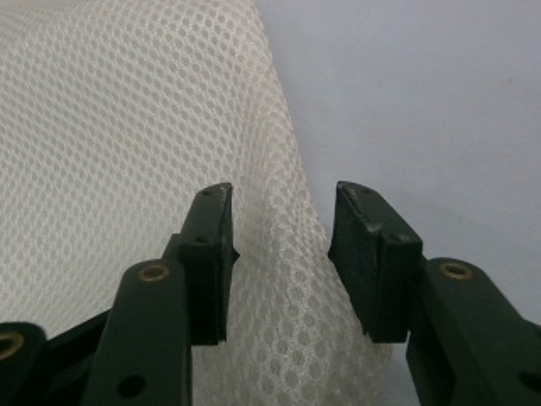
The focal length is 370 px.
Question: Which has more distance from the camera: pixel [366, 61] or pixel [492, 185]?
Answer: pixel [366, 61]

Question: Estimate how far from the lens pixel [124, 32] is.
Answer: 152 mm

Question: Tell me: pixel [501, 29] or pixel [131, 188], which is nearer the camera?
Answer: pixel [131, 188]

